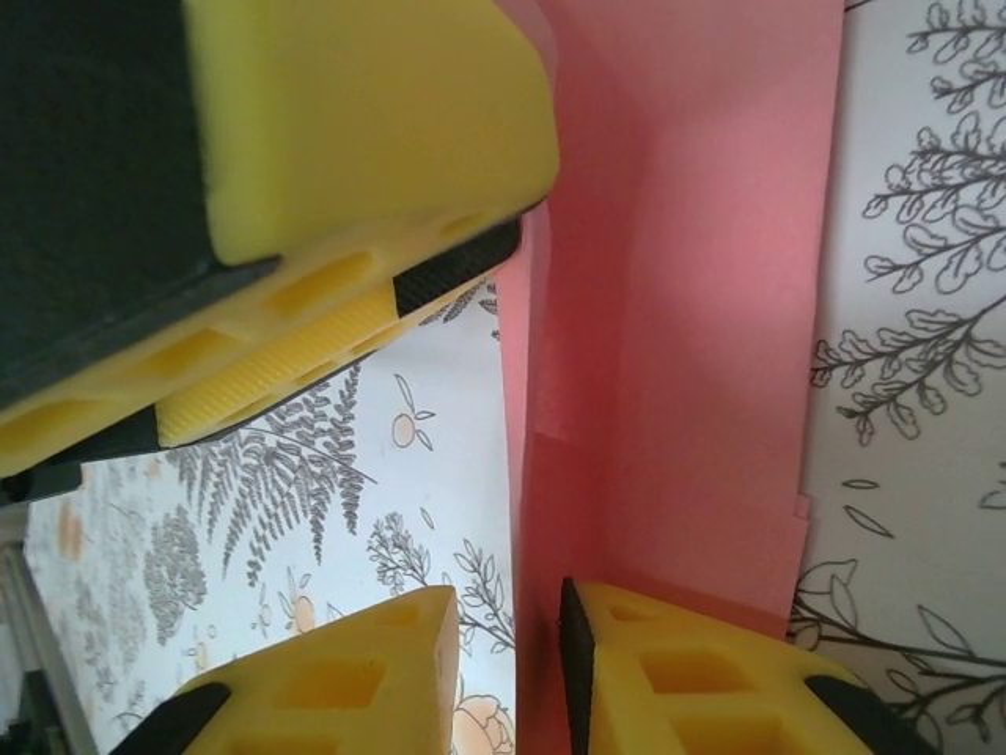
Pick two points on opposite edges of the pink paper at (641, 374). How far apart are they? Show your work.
Real span ≈ 4.5 cm
Opposite edges: (505, 365), (805, 386)
Apparent span = sqrt((805 - 505)^2 + (386 - 365)^2) = 301 px
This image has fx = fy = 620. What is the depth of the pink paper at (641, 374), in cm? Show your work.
Distance = focal length * real span / apparent span = 620 * 4.5 / 301 = 9.3 cm
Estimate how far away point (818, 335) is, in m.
0.080
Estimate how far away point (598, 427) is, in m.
0.101
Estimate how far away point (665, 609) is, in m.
0.079
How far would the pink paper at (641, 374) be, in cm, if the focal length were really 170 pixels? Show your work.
Distance = focal length * real span / apparent span = 170 * 4.5 / 301 = 2.5 cm
